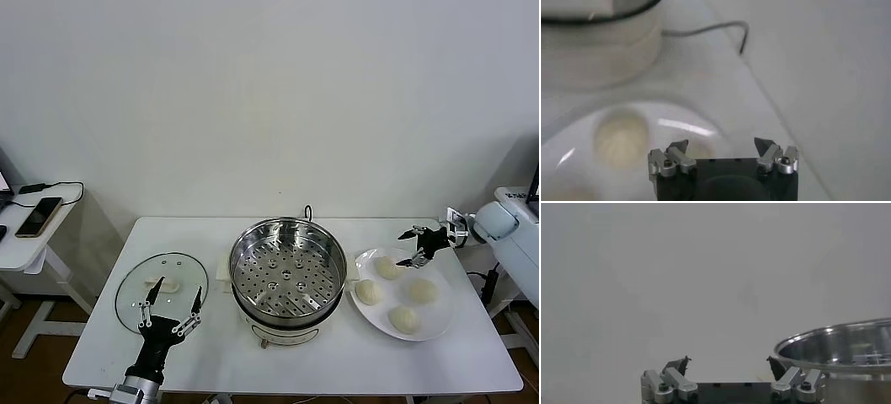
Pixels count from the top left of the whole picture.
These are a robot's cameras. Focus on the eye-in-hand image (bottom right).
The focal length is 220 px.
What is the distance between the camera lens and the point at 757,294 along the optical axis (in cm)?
65.9

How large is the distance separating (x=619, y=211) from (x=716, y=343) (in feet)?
1.515

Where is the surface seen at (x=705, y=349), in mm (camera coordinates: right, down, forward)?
(-32, 140, 647)

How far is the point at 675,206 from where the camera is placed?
0.616 metres

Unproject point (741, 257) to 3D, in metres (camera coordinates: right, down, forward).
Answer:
(0.076, -0.136, 0.648)

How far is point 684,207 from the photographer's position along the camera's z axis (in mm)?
620

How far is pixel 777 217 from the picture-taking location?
0.654m

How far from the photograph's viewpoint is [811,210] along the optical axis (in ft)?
2.184

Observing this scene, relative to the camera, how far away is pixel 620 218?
0.600 m

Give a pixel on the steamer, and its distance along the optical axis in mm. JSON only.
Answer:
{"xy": [860, 348], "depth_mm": 433}

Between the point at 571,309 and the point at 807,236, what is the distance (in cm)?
72.4

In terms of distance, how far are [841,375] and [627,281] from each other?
562 mm

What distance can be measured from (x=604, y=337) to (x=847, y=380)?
0.600 metres

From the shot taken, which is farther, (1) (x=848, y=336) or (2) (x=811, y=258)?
(2) (x=811, y=258)

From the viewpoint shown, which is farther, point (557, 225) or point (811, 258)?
point (811, 258)

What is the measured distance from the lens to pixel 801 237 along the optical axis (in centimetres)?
66.6

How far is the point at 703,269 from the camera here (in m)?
0.636
